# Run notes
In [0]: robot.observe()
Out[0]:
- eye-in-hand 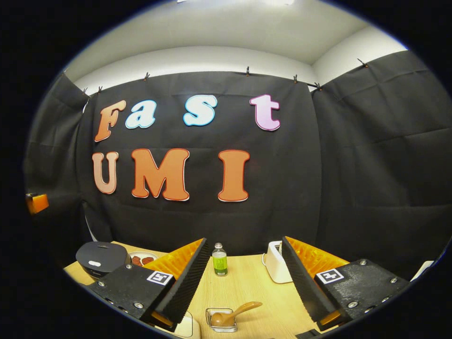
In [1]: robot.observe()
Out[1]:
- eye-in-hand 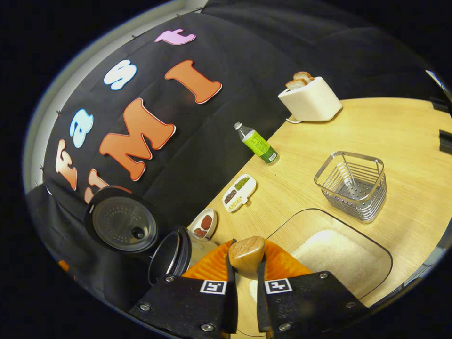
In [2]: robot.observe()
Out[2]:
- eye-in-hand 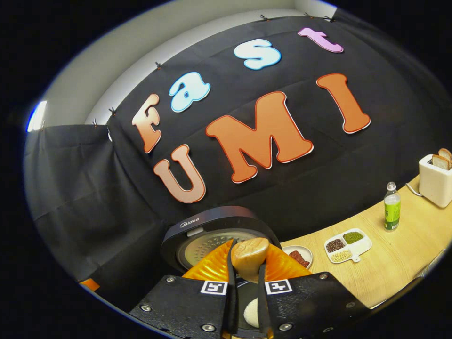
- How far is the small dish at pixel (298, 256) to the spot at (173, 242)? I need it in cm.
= 50.1
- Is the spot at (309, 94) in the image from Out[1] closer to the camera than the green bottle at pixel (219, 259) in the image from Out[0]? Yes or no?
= Yes
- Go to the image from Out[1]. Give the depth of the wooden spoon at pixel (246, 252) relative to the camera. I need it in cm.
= 9.3
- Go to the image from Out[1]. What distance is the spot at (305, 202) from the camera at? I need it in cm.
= 30.0
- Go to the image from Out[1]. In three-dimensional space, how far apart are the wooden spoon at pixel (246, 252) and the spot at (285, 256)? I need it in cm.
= 3.5
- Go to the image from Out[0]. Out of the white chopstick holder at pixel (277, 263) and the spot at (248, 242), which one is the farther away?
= spot at (248, 242)
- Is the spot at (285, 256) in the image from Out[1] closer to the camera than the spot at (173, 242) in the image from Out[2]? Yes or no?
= Yes
